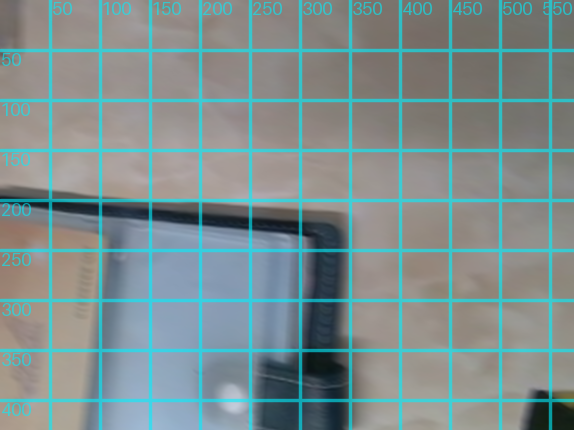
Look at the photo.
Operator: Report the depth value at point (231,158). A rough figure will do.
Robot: About 22 centimeters
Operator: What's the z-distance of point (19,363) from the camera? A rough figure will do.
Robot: About 23 centimeters
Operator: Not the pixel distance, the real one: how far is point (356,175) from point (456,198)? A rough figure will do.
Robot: About 3 centimeters
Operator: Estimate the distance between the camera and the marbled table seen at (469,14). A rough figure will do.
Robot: About 20 centimeters
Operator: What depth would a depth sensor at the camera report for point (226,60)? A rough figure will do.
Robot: About 23 centimeters
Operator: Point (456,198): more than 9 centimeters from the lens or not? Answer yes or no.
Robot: Yes
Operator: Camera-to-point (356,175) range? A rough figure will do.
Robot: About 21 centimeters
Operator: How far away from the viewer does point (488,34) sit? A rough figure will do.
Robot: About 20 centimeters
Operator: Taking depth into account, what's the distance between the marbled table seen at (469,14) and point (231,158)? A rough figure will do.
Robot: About 9 centimeters
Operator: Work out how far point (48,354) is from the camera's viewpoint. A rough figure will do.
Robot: About 23 centimeters
